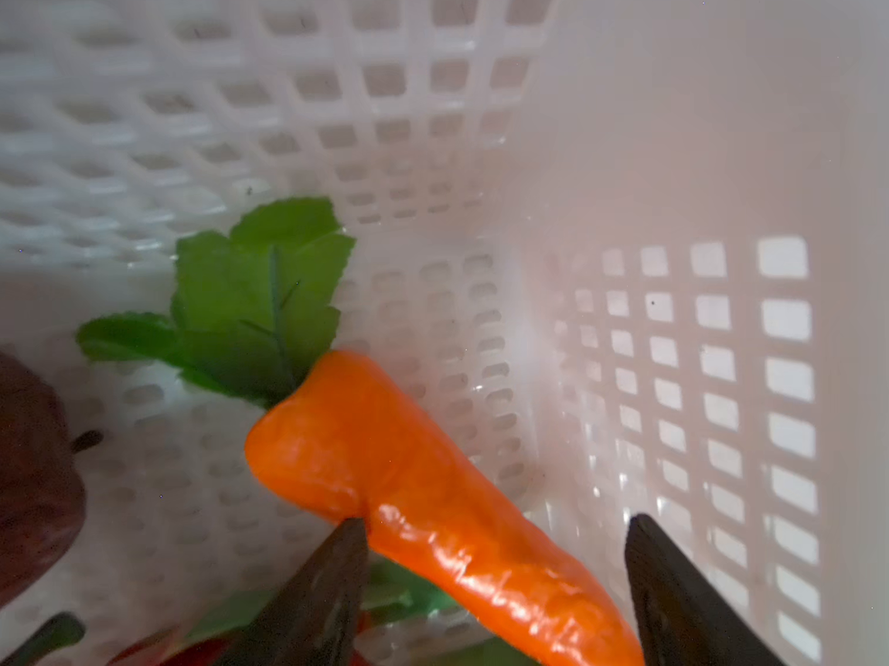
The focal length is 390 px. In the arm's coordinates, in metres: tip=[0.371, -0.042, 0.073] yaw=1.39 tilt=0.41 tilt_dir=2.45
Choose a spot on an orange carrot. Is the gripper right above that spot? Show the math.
Orange carrot: at (507, 574)
Where the gripper would land: (475, 475)
Offset right in the picture: about 0.006 m
Offset up in the picture: about -0.019 m
Picture right, in the arm's axes = (cos(yaw), sin(yaw)) = (cos(1.39), sin(1.39)) = (0.180, 0.984)
Picture up, in the arm's axes = (-sin(yaw), cos(yaw)) = (-0.984, 0.180)
Move = offset right * picture right + offset up * picture up = 0.006 * (0.180, 0.984) + (-0.019) * (-0.984, 0.180) = (0.020, 0.002) m
Target = tip + move = (0.371, -0.042) + (0.020, 0.002) = (0.391, -0.040) m
Length of the move = sqrt(0.020^2 + 0.002^2) = 0.02010 m
Lined up (within 0.02 m)? 0.02010 >= 0.02, so no
